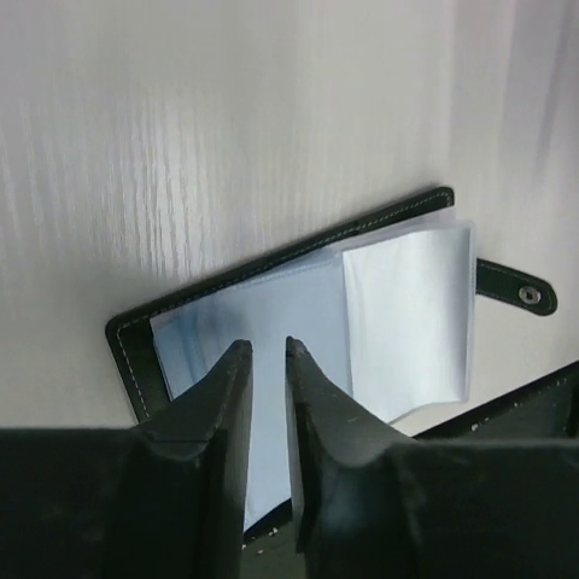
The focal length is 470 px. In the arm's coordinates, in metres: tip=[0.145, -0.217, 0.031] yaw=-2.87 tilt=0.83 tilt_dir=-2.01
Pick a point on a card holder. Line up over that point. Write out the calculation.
Card holder: pixel (503, 284)
Spot straight below the gripper: (236, 333)
Error right in the picture ≈ 0.141 m
Error up in the picture ≈ 0.000 m
Picture right, in the arm's axes = (cos(yaw), sin(yaw)) = (cos(-2.87), sin(-2.87)) = (-0.963, -0.268)
Picture up, in the arm's axes = (-sin(yaw), cos(yaw)) = (0.268, -0.963)
Move = error right × picture right + error up × picture up = 0.141 × (-0.963, -0.268) + 0.000 × (0.268, -0.963) = (-0.136, -0.038) m
New position = tip + move = (0.145, -0.217) + (-0.136, -0.038) = (0.009, -0.255) m
Length of the move = √((-0.136)² + (-0.038)²) = 0.141 m
Already lined up (within 0.02 m)? 0.141 ≥ 0.02, so no
